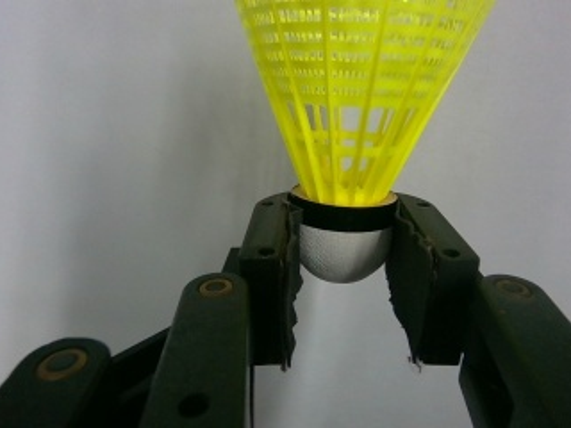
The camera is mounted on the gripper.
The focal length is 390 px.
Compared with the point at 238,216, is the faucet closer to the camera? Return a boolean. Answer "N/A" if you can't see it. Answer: N/A
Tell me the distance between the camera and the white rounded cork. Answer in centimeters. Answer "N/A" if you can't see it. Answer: 8.2 centimeters
